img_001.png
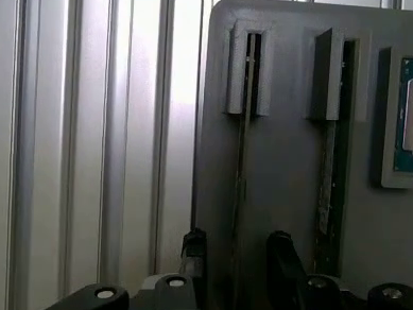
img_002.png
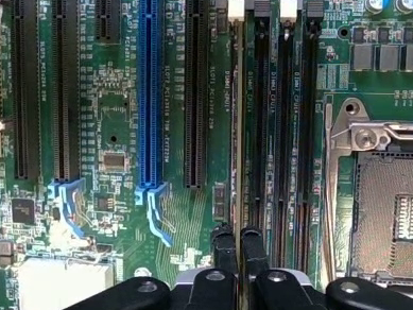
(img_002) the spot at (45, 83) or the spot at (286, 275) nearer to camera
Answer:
the spot at (286, 275)
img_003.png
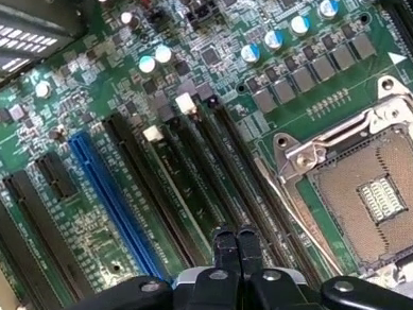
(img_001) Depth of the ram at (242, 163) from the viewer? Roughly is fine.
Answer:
0.17 m
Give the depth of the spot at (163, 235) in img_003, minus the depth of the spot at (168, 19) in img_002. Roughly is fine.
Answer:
0.03 m
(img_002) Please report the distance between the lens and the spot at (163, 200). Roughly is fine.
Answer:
0.20 m
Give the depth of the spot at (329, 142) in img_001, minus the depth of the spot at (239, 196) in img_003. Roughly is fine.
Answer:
-0.04 m
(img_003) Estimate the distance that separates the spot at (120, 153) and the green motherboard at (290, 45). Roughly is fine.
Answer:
0.10 m
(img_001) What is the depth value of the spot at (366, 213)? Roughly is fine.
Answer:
0.18 m
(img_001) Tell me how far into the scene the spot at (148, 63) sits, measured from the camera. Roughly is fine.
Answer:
0.18 m
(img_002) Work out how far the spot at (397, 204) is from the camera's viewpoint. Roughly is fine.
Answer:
0.18 m
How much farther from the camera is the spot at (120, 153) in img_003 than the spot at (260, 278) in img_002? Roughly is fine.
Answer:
0.09 m
